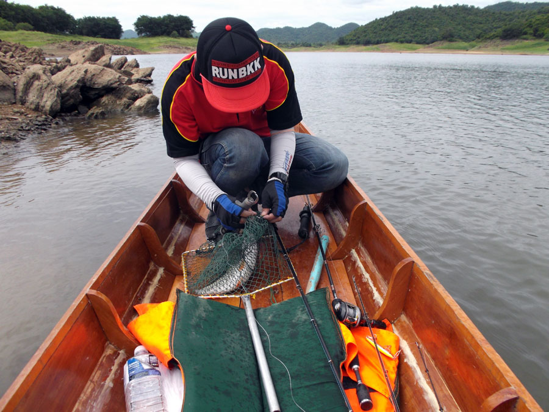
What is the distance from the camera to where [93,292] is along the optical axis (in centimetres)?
196

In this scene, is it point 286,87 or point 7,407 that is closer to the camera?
point 7,407

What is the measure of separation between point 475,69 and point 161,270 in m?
37.3

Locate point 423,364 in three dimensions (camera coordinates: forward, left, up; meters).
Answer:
(2.00, -0.92, -0.98)

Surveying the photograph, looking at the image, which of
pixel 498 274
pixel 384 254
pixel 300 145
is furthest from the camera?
pixel 498 274

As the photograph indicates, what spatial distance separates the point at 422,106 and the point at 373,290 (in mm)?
15437

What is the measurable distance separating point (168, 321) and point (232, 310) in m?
0.44

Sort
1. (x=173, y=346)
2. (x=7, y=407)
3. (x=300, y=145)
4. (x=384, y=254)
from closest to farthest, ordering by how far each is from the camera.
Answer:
(x=7, y=407) → (x=173, y=346) → (x=384, y=254) → (x=300, y=145)

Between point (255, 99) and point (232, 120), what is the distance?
0.56m

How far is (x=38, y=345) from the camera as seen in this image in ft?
12.4

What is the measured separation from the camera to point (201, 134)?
2.99 meters

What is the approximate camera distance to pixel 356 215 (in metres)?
3.10

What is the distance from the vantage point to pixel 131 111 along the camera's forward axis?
1744cm

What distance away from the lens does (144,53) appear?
66.4m

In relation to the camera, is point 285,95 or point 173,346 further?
point 285,95

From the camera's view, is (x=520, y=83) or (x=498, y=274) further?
(x=520, y=83)

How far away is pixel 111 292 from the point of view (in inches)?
89.0

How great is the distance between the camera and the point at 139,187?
7.98 meters

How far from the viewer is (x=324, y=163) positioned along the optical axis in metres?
3.19

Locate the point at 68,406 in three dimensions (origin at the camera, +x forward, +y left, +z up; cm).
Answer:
(168, 107, -104)

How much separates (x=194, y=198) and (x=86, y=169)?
6.35m

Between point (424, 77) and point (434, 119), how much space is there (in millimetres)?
16422

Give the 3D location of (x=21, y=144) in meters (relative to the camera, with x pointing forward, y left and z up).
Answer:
(11.53, 9.03, 2.17)
